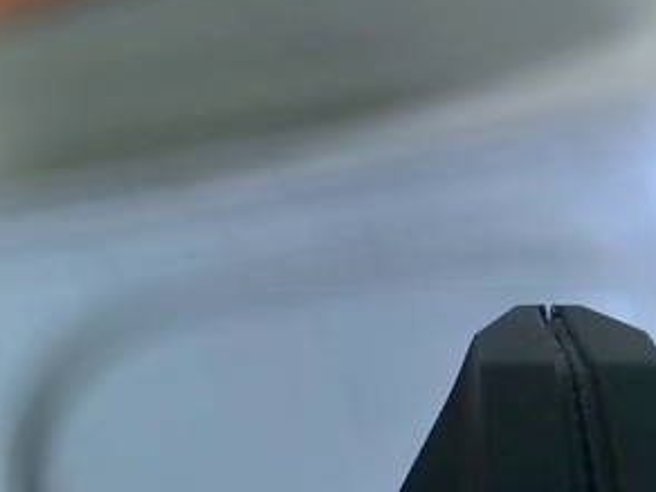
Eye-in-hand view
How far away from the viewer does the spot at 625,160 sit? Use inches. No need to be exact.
approximately 9in
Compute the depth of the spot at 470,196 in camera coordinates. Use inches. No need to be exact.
approximately 8in
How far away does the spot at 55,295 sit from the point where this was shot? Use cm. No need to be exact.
approximately 19cm
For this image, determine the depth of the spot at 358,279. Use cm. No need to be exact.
approximately 20cm
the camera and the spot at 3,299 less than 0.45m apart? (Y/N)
Y
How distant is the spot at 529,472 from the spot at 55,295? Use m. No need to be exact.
approximately 0.14m
